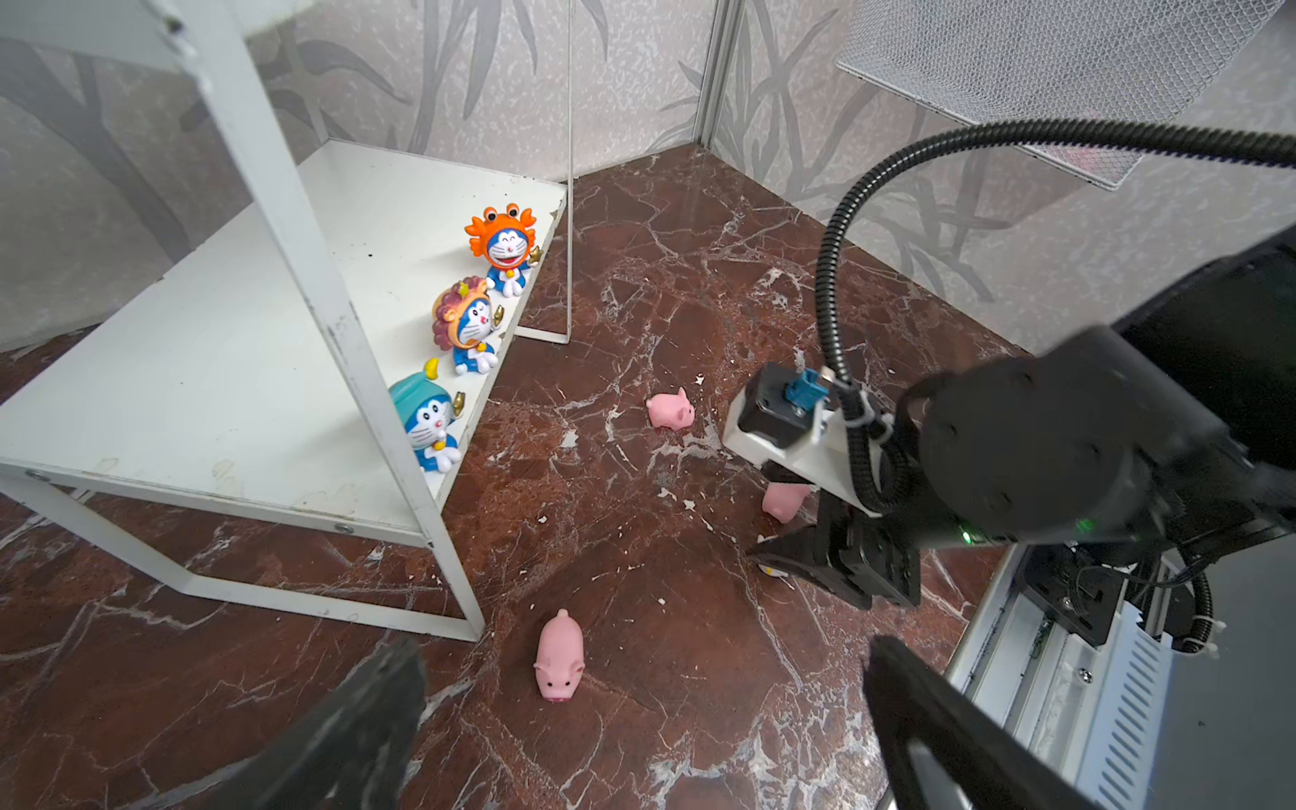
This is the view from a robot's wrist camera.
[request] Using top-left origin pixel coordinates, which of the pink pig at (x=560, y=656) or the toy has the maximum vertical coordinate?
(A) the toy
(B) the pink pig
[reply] (B) the pink pig
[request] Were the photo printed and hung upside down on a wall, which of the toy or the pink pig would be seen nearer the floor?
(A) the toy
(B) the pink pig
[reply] (A) the toy
